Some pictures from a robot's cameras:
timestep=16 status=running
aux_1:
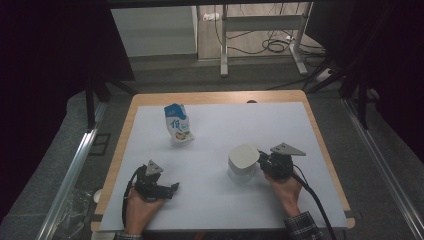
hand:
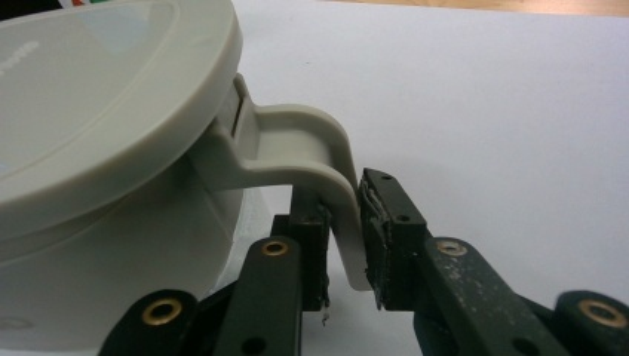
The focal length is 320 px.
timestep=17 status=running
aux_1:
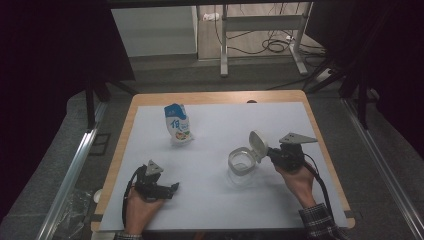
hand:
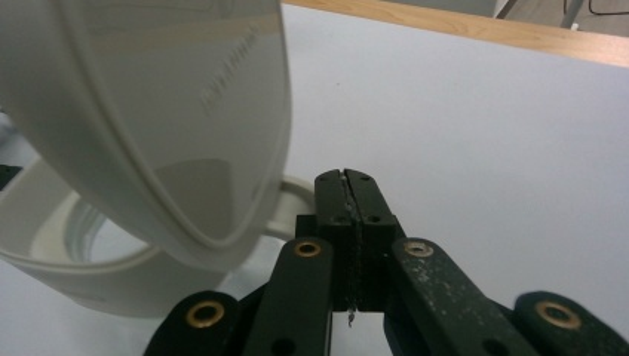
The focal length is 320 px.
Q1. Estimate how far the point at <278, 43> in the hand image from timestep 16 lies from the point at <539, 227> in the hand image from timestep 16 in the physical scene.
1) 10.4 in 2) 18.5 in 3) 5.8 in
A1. 1) 10.4 in

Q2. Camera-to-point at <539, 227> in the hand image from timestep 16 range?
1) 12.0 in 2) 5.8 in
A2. 2) 5.8 in

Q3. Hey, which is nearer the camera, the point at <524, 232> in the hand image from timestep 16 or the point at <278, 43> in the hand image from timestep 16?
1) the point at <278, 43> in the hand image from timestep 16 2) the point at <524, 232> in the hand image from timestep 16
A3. 2) the point at <524, 232> in the hand image from timestep 16

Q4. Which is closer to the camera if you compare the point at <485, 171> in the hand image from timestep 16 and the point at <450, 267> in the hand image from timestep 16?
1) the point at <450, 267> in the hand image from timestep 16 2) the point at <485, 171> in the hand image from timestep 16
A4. 1) the point at <450, 267> in the hand image from timestep 16

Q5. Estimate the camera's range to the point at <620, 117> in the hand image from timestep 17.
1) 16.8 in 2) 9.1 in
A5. 2) 9.1 in

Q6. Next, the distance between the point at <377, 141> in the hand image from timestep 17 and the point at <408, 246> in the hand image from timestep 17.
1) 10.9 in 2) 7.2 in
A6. 2) 7.2 in

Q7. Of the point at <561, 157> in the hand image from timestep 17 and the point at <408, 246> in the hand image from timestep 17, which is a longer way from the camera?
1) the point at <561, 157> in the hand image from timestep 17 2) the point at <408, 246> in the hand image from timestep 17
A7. 1) the point at <561, 157> in the hand image from timestep 17

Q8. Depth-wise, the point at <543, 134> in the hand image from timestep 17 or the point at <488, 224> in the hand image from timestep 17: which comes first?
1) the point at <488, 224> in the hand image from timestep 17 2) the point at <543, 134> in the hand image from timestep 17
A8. 1) the point at <488, 224> in the hand image from timestep 17

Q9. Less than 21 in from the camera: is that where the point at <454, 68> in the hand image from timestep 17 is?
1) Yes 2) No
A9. 1) Yes

